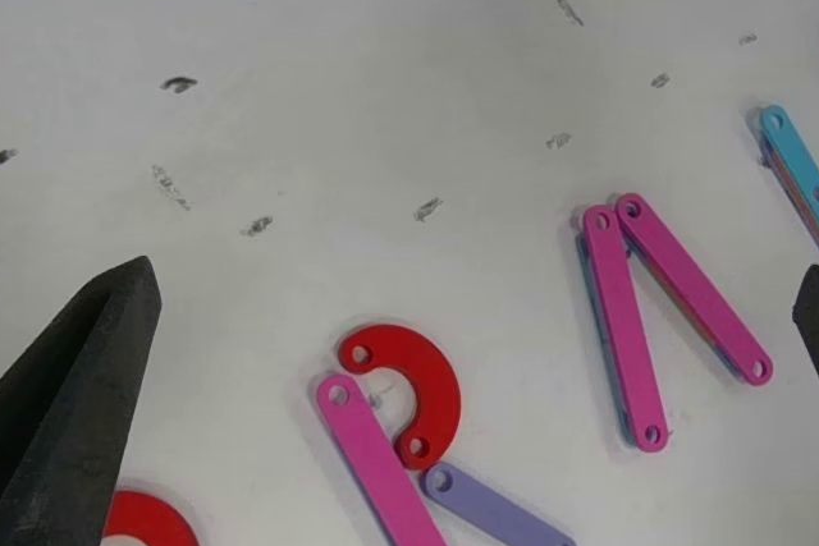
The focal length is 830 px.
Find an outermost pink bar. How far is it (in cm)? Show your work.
Position in the image: (662, 251)
Endpoints: (620, 197), (766, 382)
Span in pixels = sqrt((766 - 620)^2 + (382 - 197)^2) = 236 px
Real span: about 13.0 cm
Depth = focal length * real span / span in pixels = 830 * 13.0 / 236 = 45.7 cm
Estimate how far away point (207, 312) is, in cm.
37.0
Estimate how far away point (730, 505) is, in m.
0.443
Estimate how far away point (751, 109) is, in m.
0.499
